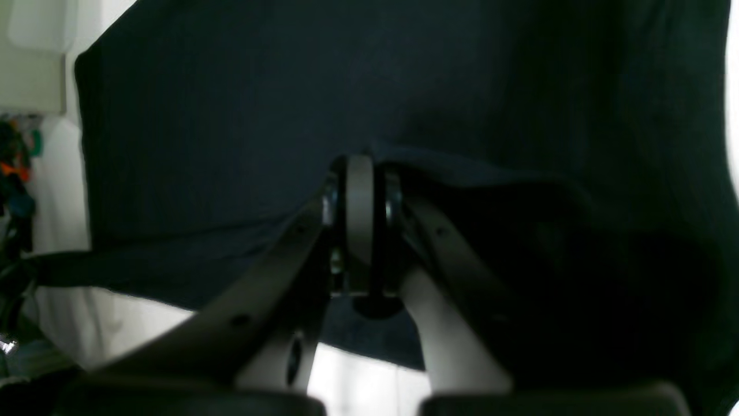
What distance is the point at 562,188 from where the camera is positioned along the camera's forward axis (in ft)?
0.436

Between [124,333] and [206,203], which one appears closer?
[206,203]

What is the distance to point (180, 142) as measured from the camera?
33.2 cm

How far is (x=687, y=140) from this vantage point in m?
0.114

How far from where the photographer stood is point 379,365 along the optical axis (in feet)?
0.696

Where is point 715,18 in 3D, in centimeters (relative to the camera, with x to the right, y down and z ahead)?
(13.3, -7.3, 11.8)

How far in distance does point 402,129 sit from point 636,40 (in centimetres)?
11.2

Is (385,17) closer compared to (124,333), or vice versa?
(385,17)

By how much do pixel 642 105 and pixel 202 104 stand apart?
1.081ft

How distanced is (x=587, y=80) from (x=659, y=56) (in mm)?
31

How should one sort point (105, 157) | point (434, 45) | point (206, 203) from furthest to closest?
point (105, 157), point (206, 203), point (434, 45)

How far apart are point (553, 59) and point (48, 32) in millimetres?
722

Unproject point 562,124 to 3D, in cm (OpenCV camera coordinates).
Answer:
(8.1, -3.5, 13.3)

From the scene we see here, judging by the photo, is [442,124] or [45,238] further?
[45,238]

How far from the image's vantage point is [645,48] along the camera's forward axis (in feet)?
0.427

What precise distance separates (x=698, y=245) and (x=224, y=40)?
13.43 inches

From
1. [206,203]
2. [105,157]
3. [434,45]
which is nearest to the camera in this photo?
[434,45]

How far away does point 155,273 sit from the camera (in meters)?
0.365

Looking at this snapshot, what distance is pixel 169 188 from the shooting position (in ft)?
1.142

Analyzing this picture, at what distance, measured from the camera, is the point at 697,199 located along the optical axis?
0.112 metres

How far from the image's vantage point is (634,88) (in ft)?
0.405

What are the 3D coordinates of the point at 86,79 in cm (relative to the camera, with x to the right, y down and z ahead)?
(-42.4, -19.3, 46.7)

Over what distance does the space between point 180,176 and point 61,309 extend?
556mm
